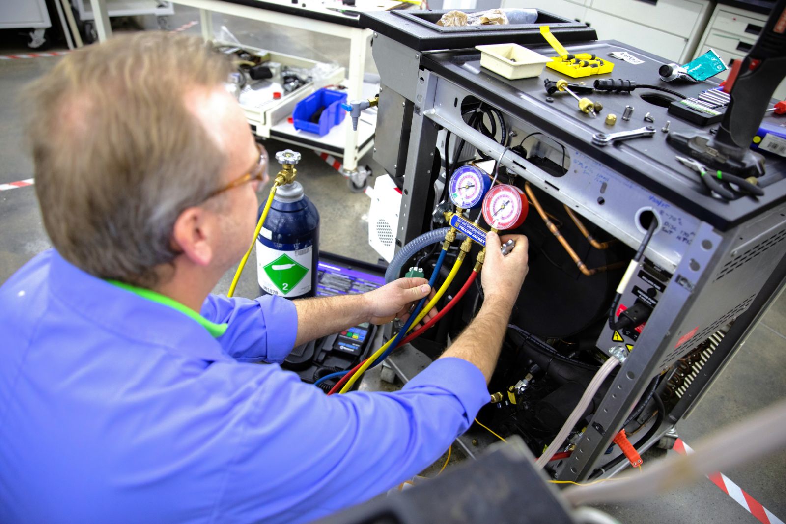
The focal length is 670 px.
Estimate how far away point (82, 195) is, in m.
0.922
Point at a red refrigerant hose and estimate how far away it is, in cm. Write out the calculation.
Pixel: (419, 330)
Opposite edges: (329, 394), (477, 275)
Apparent size = sqrt((477 - 329)^2 + (394 - 275)^2) = 190 px
Physical size ≈ 44.5 cm
Distance = focal length * physical size / apparent size = 670 * 44.5 / 190 = 156.9 cm
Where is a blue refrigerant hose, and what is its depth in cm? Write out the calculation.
Pixel: (394, 276)
Opposite edges: (318, 384), (446, 227)
Apparent size = sqrt((446 - 318)^2 + (384 - 227)^2) = 203 px
Physical size ≈ 47.1 cm
Distance = focal length * physical size / apparent size = 670 * 47.1 / 203 = 155.5 cm
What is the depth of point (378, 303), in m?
1.521
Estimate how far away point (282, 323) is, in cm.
143.3
